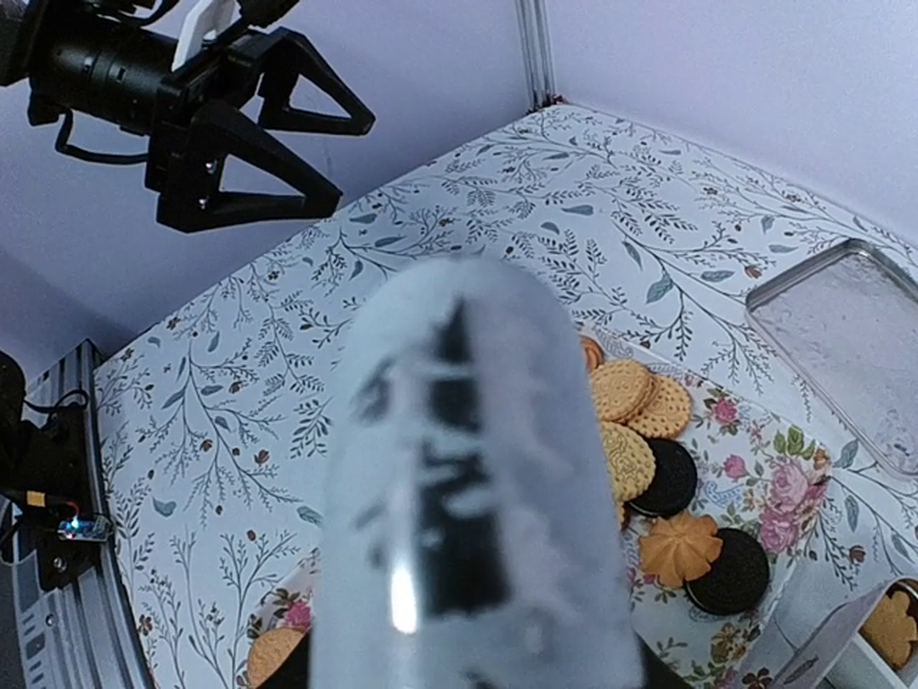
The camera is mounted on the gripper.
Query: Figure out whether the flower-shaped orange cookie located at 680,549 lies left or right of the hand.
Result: right
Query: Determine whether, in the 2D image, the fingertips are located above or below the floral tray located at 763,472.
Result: below
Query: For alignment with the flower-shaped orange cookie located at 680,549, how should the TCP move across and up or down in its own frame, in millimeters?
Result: right by 106 mm, down by 91 mm
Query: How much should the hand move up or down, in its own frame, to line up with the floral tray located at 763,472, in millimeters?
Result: down by 85 mm
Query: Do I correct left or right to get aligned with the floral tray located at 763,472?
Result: right
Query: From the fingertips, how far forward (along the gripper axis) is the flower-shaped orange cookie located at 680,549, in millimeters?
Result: 81 mm
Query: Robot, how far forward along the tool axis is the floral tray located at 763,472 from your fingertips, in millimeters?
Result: 123 mm
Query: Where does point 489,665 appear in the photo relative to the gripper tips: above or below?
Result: below
